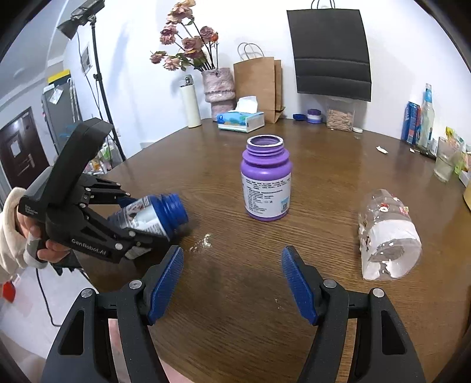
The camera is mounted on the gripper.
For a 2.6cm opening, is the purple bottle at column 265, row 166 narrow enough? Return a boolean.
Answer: False
